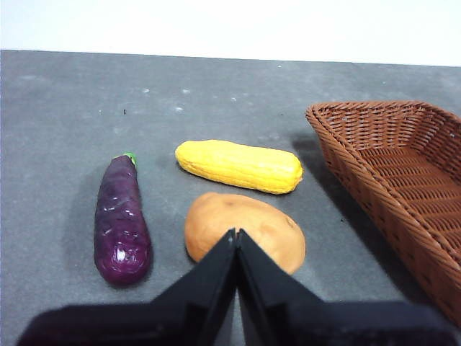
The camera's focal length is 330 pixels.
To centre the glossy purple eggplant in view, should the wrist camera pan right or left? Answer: left
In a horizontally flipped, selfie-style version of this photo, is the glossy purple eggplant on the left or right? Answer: right
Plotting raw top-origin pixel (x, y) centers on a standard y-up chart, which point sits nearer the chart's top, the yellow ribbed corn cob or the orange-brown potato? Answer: the orange-brown potato
